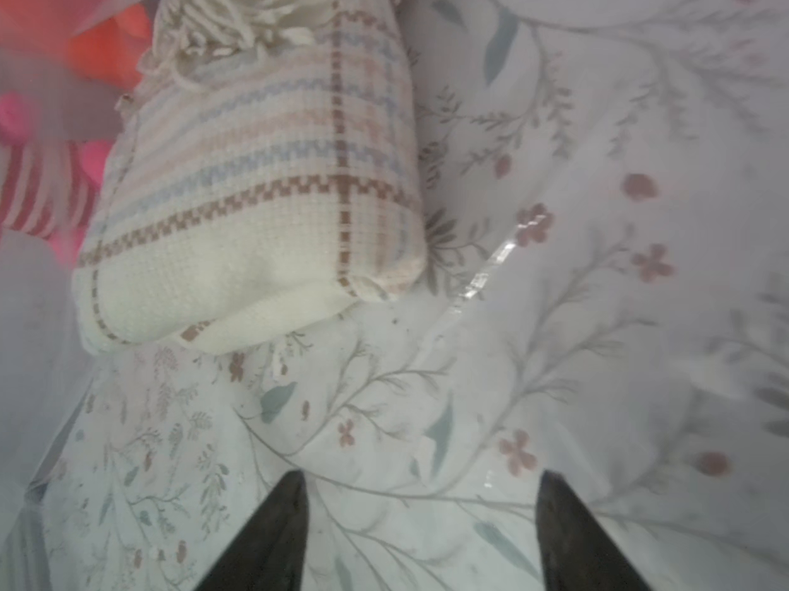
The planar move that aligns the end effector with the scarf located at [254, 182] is 6.5 centimetres left and 4.0 centimetres up.
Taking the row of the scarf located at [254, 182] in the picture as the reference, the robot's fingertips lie below it.
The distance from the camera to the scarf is 16.3 centimetres.
